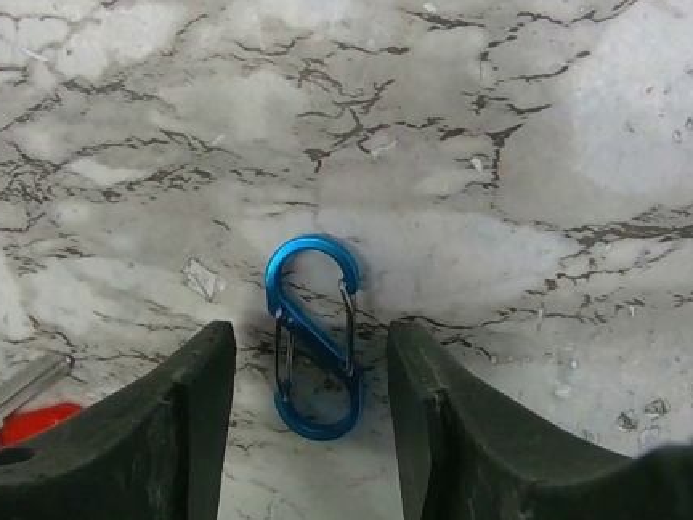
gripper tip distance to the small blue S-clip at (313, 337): 7 mm
